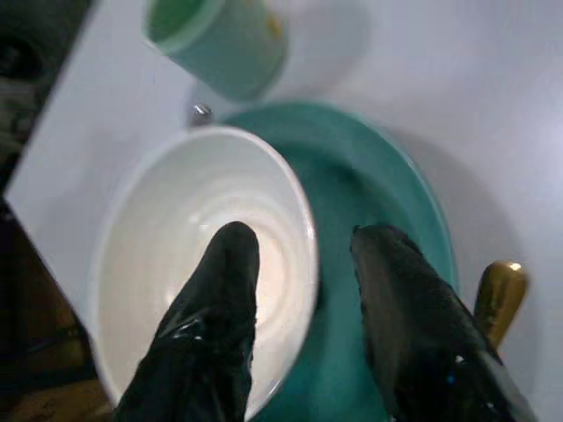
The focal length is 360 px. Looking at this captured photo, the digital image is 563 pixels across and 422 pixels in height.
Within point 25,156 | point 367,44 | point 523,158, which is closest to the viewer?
point 523,158

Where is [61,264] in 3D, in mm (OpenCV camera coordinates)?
(-218, 55, 354)

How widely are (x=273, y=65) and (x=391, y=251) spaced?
0.674 ft

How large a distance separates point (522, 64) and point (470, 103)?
0.089 feet

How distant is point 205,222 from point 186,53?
106 mm

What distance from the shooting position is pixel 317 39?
23.6 centimetres

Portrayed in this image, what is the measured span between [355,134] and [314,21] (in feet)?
0.350

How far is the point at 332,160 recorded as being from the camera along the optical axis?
0.197 meters

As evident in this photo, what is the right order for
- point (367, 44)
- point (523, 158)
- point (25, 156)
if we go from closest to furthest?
point (523, 158) → point (367, 44) → point (25, 156)

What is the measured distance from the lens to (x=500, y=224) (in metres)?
0.155

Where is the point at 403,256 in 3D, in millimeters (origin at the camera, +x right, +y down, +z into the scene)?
(26, 10, 75)

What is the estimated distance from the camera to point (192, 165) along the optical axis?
0.181 m

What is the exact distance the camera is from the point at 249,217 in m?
0.182

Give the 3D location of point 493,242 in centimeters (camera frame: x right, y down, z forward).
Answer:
(9.2, 1.5, 15.5)

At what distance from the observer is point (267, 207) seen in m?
0.175

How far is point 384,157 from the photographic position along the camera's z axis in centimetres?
17.6

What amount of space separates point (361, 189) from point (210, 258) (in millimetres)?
121

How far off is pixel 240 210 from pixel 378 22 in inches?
5.61

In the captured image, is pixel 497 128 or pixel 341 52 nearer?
pixel 497 128

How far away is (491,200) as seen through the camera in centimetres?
15.9

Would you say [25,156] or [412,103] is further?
[25,156]

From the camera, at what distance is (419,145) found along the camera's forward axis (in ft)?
0.583

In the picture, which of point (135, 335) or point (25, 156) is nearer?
point (135, 335)
